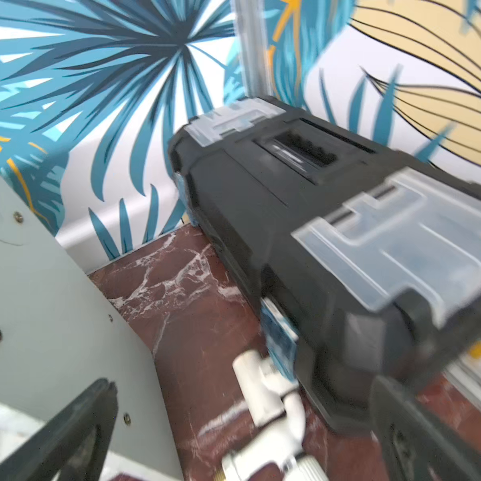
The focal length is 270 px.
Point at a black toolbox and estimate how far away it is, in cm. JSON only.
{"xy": [377, 256], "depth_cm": 18.9}
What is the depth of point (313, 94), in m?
0.39
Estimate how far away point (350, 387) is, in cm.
17.5
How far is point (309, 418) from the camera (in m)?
0.28
